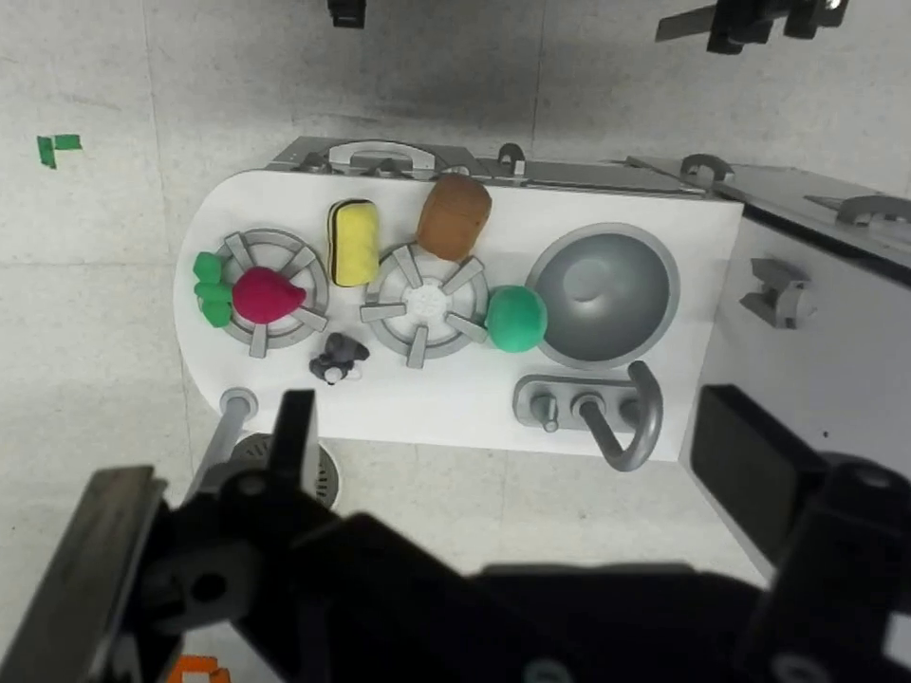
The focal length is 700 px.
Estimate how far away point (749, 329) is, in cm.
66.4
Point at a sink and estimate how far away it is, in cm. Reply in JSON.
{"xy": [608, 297], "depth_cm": 74.3}
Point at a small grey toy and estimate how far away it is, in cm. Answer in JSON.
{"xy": [340, 358], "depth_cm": 74.0}
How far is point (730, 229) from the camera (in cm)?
70.2
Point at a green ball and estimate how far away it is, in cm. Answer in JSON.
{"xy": [516, 318], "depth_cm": 68.1}
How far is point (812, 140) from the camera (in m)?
1.106
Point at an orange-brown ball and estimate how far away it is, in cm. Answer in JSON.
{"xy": [455, 217], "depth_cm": 63.6}
